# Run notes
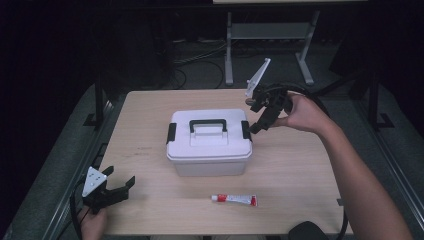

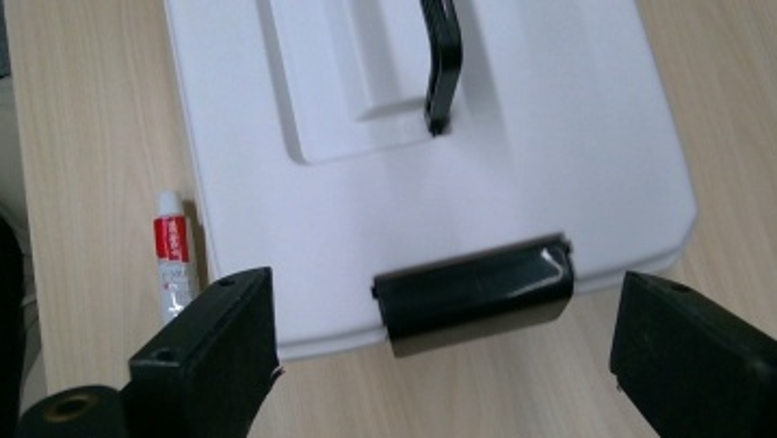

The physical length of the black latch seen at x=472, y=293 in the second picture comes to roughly 6.7 cm.
